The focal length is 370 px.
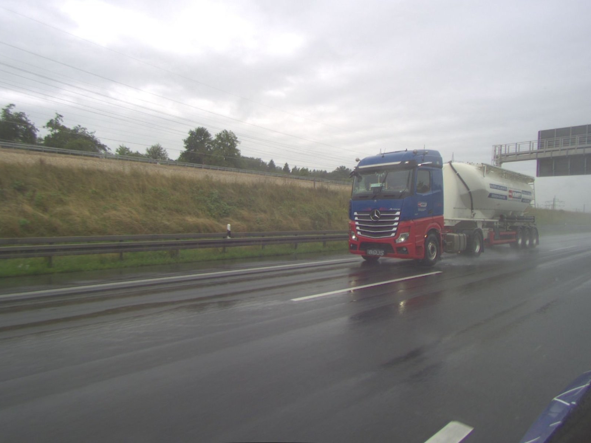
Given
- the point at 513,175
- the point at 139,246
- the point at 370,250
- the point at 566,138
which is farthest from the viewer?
the point at 566,138

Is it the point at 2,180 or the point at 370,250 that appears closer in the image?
the point at 370,250

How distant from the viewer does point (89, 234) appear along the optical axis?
13448 mm

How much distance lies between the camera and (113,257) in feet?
37.8

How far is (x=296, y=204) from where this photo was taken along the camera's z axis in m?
24.4

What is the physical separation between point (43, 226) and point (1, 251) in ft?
12.5

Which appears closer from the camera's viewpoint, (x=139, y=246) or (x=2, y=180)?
(x=139, y=246)

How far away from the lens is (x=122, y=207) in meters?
15.5

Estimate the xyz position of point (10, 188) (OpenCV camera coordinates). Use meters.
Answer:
(-11.67, -1.32, 14.23)

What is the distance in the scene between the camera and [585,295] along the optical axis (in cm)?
752

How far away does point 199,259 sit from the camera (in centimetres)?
1288

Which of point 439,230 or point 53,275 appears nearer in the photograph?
point 53,275

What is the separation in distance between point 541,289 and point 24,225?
15439 millimetres

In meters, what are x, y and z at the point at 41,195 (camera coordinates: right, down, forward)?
(-10.13, -0.98, 13.99)

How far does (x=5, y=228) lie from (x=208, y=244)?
685cm

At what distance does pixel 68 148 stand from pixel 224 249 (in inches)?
2360

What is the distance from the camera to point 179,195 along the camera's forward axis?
19.1m

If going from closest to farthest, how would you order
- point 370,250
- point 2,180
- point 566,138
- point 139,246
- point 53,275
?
point 53,275
point 139,246
point 370,250
point 2,180
point 566,138

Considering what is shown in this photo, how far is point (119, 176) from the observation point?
18.5 m

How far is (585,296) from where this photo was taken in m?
7.40

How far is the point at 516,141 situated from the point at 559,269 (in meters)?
34.7

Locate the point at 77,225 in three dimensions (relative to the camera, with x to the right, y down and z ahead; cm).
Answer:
(-832, 14, 1348)

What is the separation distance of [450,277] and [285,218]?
1287 centimetres
